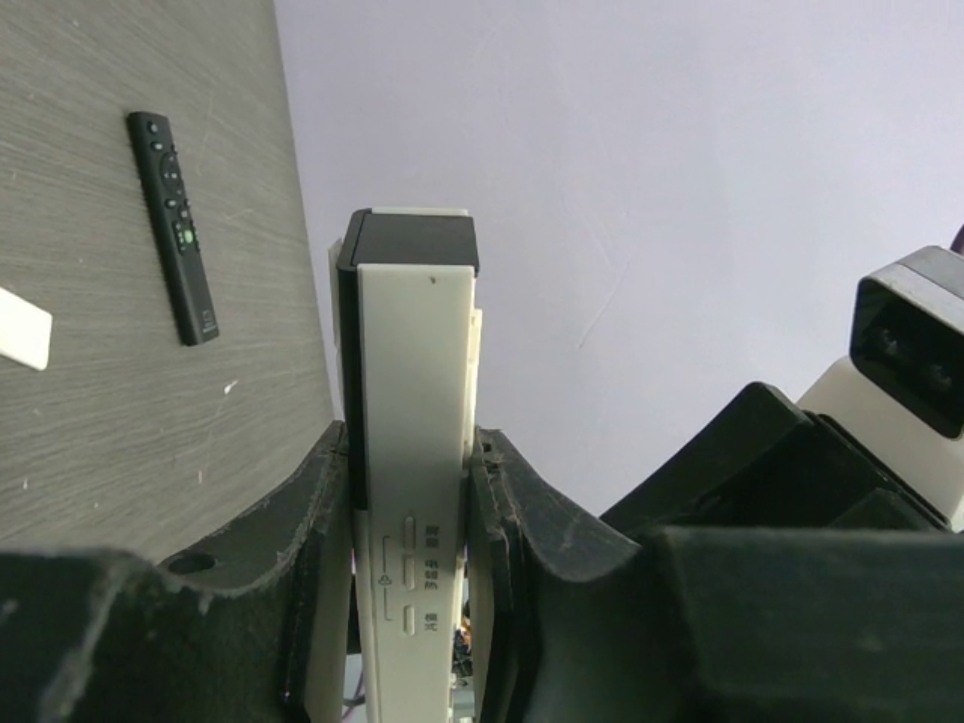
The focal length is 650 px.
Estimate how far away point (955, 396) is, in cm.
17.4
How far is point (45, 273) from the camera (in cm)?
31.2
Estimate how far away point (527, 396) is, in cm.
80.0
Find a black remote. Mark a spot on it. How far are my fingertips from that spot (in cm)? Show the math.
Where the fingertips would meet: at (418, 443), depth ≈ 14.9 cm
Black remote: at (151, 127), depth ≈ 40.9 cm
Forward = object depth − fingertip depth = 40.9 − 14.9 = 26.0 cm
Right of the fingertips ≈ -17.5 cm
Down from the fingertips ≈ -16.7 cm
Distance = √(forward² + right² + down²) = √(26.0² + (-17.5)² + (-16.7)²) = 35.5 cm
